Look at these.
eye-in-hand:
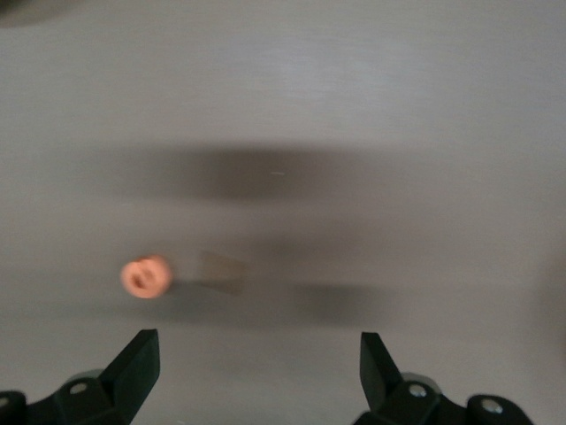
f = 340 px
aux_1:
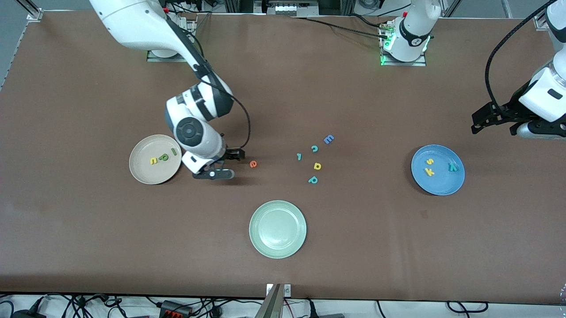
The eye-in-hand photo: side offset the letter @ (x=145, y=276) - 7 centimetres left
